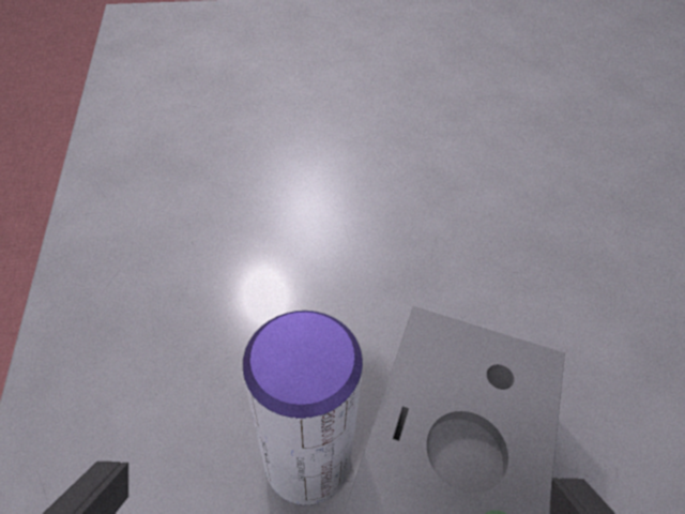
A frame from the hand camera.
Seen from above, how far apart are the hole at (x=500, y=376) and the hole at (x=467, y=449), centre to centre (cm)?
roughly 5.1 centimetres
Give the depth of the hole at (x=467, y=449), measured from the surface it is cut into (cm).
roughly 1.1 centimetres
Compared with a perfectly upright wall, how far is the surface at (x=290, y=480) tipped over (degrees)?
roughly 0°
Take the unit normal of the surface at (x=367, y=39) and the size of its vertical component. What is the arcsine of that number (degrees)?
roughly 90°
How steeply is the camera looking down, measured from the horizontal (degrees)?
roughly 50°
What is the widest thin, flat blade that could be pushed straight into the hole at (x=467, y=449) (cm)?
roughly 4.4 centimetres
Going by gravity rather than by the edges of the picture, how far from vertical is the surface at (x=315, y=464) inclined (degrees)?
roughly 0°
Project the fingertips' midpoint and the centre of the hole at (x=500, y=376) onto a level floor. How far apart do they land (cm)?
roughly 14.5 centimetres
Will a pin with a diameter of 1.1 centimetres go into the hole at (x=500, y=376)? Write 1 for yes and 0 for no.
1
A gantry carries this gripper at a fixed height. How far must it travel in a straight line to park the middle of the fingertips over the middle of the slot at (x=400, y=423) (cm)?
roughly 8.6 centimetres
